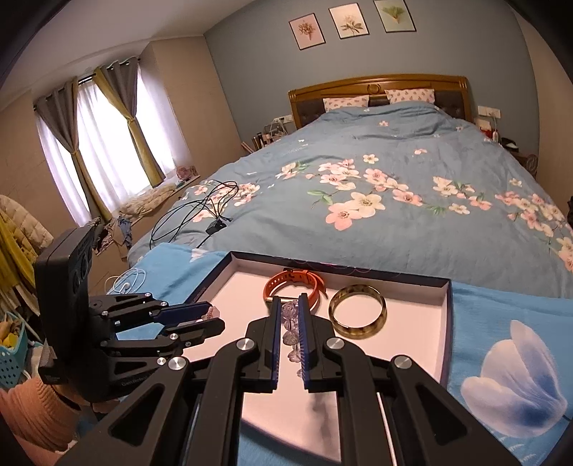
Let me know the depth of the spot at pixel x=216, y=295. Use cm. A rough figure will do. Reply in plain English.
Seen from the camera, the spot at pixel x=216, y=295 lies at a depth of 30 cm.

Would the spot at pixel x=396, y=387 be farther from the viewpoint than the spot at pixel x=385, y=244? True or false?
false

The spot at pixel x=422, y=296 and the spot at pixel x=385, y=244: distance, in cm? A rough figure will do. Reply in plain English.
The distance from the spot at pixel x=422, y=296 to the spot at pixel x=385, y=244 is 20 cm.

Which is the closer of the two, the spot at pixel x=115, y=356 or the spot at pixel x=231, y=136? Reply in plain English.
Out of the spot at pixel x=115, y=356 and the spot at pixel x=231, y=136, closest to the camera is the spot at pixel x=115, y=356.

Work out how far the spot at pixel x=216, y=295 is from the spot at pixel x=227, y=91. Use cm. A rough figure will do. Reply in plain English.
The Euclidean distance from the spot at pixel x=216, y=295 to the spot at pixel x=227, y=91 measures 297 cm.

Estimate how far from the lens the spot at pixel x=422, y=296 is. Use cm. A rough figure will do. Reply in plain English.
The scene depth at the spot at pixel x=422, y=296 is 20 cm.

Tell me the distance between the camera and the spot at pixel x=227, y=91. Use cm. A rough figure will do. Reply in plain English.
The range from the camera to the spot at pixel x=227, y=91 is 227 cm.

